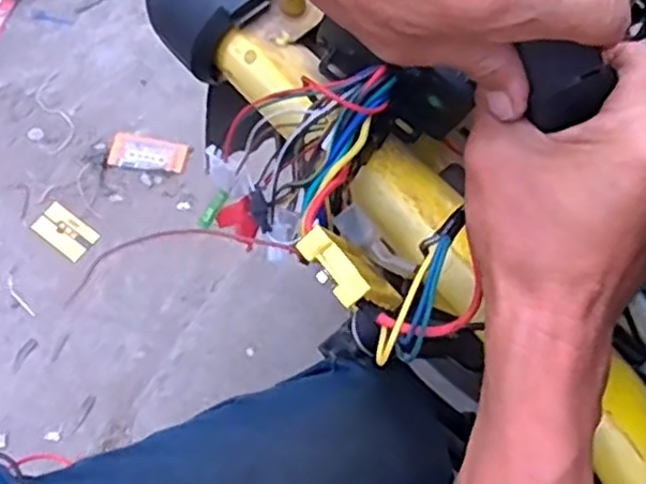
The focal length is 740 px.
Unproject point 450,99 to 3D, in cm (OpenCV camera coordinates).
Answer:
(6.2, -7.0, 36.0)

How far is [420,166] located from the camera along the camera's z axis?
1.256 feet

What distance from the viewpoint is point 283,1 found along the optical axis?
16.11 inches

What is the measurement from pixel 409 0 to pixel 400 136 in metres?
0.138

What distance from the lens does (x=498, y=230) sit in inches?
11.89

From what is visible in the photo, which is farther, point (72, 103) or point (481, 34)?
point (72, 103)

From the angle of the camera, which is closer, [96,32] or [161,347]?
[161,347]

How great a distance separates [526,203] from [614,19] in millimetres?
74

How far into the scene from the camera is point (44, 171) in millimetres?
1047

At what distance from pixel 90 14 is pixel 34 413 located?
1.995 feet

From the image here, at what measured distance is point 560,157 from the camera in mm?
288

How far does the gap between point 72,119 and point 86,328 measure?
325 mm

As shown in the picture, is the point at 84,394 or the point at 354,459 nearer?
the point at 354,459

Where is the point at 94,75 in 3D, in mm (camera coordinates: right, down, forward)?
(-346, -252, 1112)

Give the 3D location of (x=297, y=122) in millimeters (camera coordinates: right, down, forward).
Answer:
(-13, -61, 377)

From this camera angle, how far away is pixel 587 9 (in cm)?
25.7

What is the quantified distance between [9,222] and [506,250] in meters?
0.878

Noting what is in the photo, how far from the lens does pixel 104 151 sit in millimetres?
1057

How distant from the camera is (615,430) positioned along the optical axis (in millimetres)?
345

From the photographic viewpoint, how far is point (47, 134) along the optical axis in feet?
3.531

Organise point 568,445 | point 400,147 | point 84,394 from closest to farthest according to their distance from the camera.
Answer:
1. point 568,445
2. point 400,147
3. point 84,394

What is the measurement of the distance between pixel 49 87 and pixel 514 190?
38.19 inches

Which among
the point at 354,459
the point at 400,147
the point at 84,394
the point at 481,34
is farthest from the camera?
the point at 84,394
